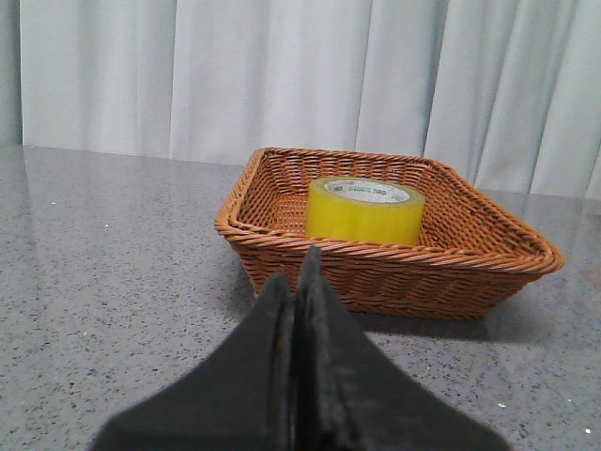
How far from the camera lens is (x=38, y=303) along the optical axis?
32.4cm

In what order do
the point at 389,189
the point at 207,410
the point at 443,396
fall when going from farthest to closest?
the point at 389,189, the point at 443,396, the point at 207,410

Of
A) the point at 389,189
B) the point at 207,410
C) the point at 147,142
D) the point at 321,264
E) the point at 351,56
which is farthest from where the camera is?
the point at 147,142

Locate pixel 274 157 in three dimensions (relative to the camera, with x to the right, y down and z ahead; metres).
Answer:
(-0.035, -0.062, 0.603)

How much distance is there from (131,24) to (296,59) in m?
0.267

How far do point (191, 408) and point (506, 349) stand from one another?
0.309 metres

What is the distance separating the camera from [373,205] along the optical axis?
1.304ft

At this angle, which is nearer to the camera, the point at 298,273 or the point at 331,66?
the point at 298,273

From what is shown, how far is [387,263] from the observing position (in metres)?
0.296

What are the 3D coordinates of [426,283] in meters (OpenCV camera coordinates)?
(0.085, 0.053, 0.312)

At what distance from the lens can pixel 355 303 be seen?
0.332 metres

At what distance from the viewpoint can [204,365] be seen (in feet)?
0.244

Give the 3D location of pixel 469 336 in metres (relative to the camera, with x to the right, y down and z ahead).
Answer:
(0.119, 0.093, 0.328)

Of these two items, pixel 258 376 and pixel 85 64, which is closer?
pixel 258 376

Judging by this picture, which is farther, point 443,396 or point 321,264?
point 321,264

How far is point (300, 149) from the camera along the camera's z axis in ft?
2.004

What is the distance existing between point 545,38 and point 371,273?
0.620m

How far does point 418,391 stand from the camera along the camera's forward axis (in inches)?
2.73

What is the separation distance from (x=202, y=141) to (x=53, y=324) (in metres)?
0.524

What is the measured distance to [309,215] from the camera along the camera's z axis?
17.23 inches

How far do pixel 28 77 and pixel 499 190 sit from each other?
81.2 centimetres

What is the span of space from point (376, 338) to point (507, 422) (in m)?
0.091

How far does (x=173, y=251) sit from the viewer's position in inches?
16.80
